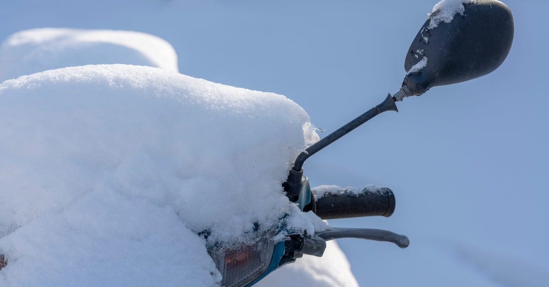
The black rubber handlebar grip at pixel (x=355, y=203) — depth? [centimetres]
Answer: It's about 94.5 centimetres away.
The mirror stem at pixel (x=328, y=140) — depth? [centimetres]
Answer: It's about 77.1 centimetres away.
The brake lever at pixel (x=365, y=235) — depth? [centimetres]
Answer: It's about 87.1 centimetres away.
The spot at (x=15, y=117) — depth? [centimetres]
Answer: It's about 73.1 centimetres away.
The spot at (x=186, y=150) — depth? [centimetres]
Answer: It's about 72.6 centimetres away.
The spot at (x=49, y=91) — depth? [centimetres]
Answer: It's about 74.8 centimetres away.
